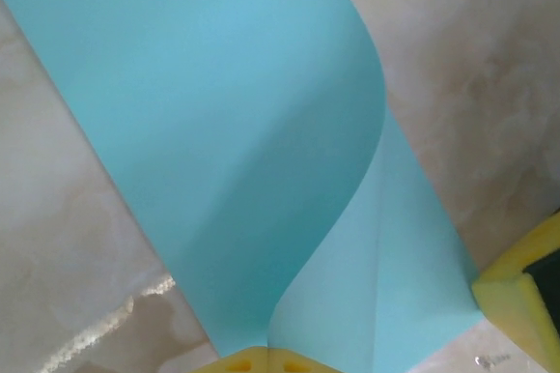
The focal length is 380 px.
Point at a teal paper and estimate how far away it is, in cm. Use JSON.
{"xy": [229, 111], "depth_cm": 12.7}
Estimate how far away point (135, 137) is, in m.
0.123
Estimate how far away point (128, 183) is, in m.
0.123
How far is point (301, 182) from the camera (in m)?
0.131
